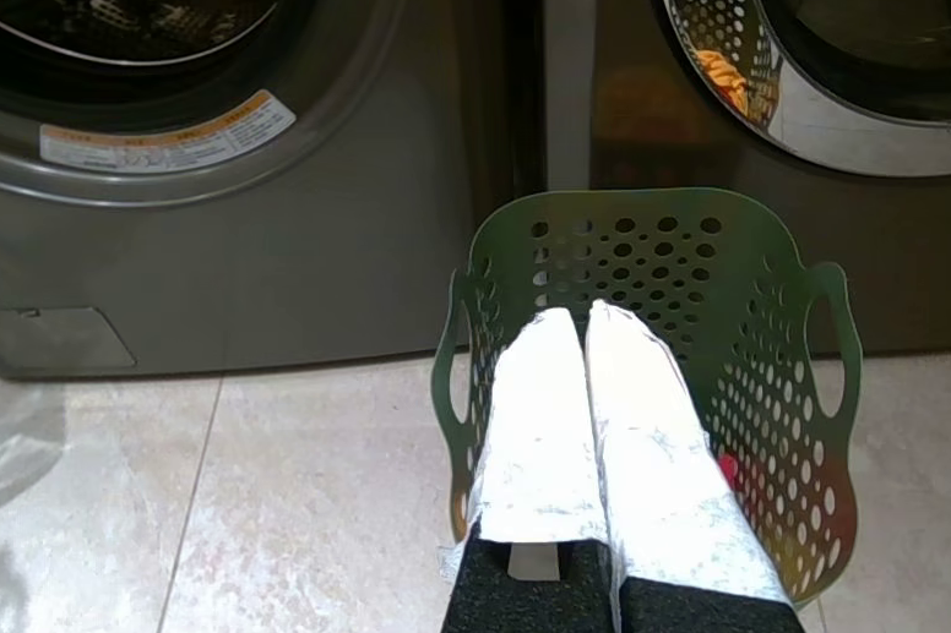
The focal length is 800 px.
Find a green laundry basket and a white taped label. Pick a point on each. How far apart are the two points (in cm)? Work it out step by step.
Green laundry basket: pixel (674, 252), depth ≈ 78.8 cm
White taped label: pixel (173, 151), depth ≈ 77.4 cm
Difference in the image plane ≈ 50.1 cm
Depth difference = 78.8 - 77.4 = 1.4 cm
Straight-line distance = √(difference in the image plane² + depth difference²) = √(50.1² + 1.4²) = 50.1 cm
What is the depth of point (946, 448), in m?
0.908
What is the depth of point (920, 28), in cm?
66.6
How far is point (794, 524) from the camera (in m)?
0.647
